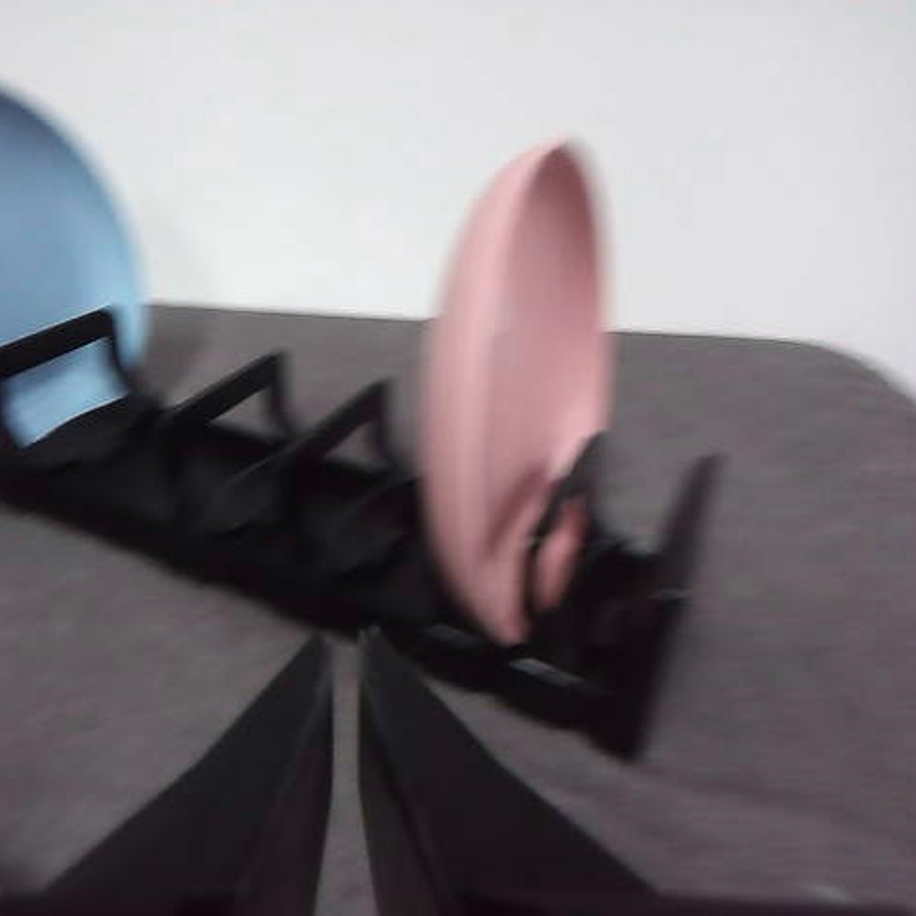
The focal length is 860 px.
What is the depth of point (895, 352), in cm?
74.4
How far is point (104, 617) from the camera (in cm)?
37.7
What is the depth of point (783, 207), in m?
0.69
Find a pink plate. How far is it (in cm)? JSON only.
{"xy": [520, 357], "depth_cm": 37.7}
